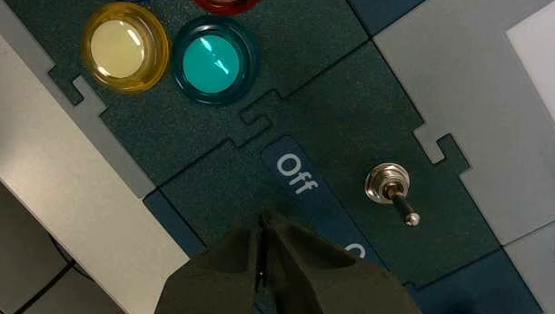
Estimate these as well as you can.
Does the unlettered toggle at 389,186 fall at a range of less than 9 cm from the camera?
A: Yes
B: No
B
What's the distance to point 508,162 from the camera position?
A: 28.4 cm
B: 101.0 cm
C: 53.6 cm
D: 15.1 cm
D
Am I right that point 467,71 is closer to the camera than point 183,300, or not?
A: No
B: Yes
A
